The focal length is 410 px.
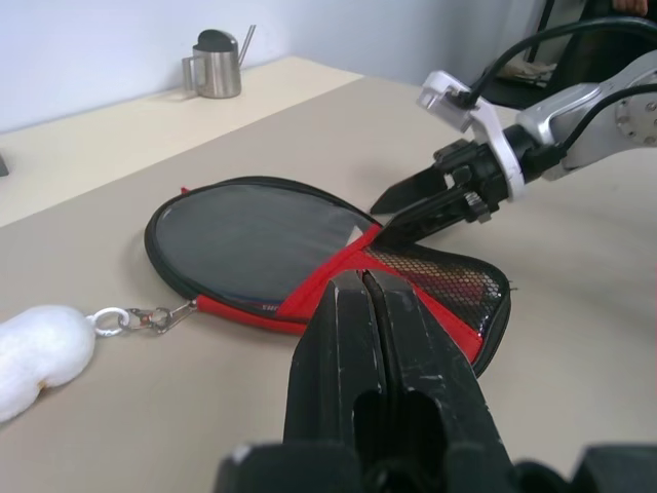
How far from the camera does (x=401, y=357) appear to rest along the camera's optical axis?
0.064 meters

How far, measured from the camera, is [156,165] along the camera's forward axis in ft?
1.469

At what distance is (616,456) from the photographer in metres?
0.051

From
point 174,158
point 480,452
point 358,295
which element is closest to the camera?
point 480,452

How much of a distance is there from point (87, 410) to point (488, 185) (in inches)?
11.43

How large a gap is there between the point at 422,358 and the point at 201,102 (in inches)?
25.59

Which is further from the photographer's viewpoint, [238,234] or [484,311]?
[238,234]

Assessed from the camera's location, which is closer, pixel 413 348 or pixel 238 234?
pixel 413 348

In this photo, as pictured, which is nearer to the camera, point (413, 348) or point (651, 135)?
point (413, 348)

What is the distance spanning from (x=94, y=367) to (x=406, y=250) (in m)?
0.224

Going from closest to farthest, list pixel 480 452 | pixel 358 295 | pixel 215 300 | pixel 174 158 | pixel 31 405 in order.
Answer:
1. pixel 480 452
2. pixel 358 295
3. pixel 31 405
4. pixel 215 300
5. pixel 174 158

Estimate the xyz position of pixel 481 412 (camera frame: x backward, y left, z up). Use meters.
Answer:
(-0.062, -0.024, -0.025)

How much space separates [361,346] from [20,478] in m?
0.211

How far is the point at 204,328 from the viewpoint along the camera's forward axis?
25.9 cm

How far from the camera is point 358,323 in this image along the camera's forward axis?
2.78 inches

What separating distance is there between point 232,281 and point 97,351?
3.63 inches

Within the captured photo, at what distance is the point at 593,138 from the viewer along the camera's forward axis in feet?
0.931

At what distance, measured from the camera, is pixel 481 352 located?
243mm

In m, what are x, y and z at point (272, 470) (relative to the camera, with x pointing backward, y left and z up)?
(-0.048, 0.007, -0.026)

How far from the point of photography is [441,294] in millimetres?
278

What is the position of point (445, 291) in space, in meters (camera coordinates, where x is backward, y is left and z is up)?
(-0.280, -0.080, -0.028)

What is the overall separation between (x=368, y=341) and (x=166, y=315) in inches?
8.74

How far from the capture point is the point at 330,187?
16.45 inches
